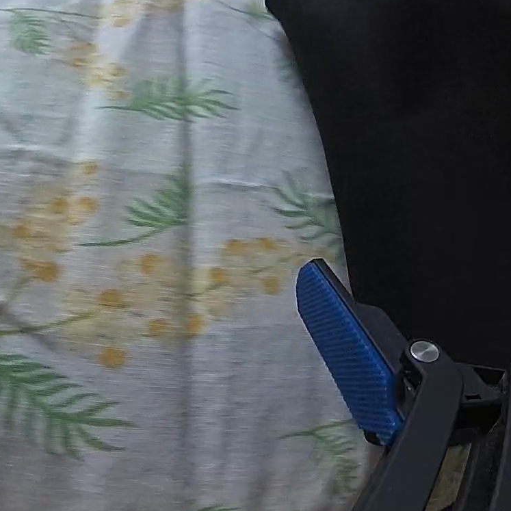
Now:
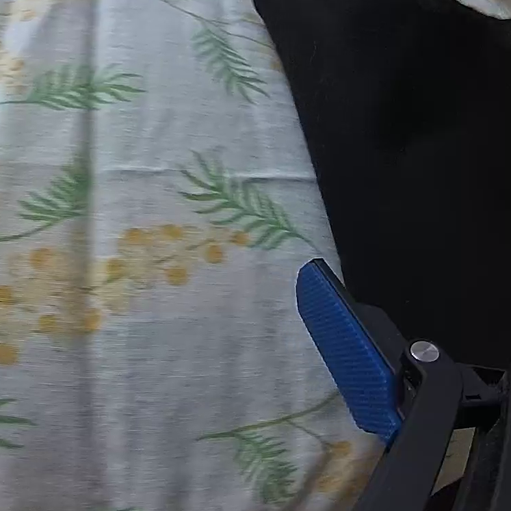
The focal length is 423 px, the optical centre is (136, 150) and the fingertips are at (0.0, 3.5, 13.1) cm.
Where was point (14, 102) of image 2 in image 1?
[115, 107]
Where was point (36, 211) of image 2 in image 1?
[143, 217]
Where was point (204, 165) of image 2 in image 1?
[292, 183]
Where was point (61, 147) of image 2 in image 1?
[164, 156]
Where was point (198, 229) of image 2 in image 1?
[289, 243]
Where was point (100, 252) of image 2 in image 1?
[202, 260]
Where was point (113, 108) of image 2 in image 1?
[208, 122]
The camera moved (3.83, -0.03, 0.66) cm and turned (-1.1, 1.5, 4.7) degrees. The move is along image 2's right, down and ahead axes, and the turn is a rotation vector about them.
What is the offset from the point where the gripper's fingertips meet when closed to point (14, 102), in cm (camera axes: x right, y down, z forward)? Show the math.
Same point in image 1: (115, 107)
Lens distortion: small
Corrected for the turn = (115, 107) rotated by (1.1, -1.5, -4.7) degrees = (100, 101)
Disparity in x = 100 - 14 = 86 px
Pixels from centre = 100 - 136 = -36 px
Depth = (focal length * move right - pixels from centre * move ahead) / disparity = (423 * 3.83 - (-36) * 0.66) / 86 = (1620.09 - (-23.76)) / 86 = 1643.85 / 86 = 19.1 cm
Right of the camera: about -5.7 cm
Down from the camera: about -2.2 cm
Offset = (right, down, depth) - fingertips = (-5.7, -2.2, 19.1) - (0.0, 3.5, 13.1) = (-5.7, -5.7, 6.0) cm
Between the fingers? no
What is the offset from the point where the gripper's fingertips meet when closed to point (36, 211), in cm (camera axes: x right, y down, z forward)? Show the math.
Same point in image 1: (143, 217)
Lens distortion: small
Corrected for the turn = (143, 217) rotated by (1.1, -1.5, -4.7) degrees = (137, 208)
Disparity in x = 137 - 36 = 101 px
Pixels from centre = 137 - 136 = 1 px
Depth = (focal length * move right - pixels from centre * move ahead) / disparity = (423 * 3.83 - 1 * 0.66) / 101 = (1620.09 - 0.66) / 101 = 1619.43 / 101 = 16.0 cm
Right of the camera = (x - centre x) * depth / focal length = (36 - 136) * 16.0 / 423 = -3.8 cm
Down from the camera = (y - centre y) * depth / focal length = (211 - 150) * 16.0 / 423 = 2.3 cm
Offset = (right, down, depth) - fingertips = (-3.8, 2.3, 16.0) - (0.0, 3.5, 13.1) = (-3.8, -1.2, 2.9) cm
Between the fingers? no
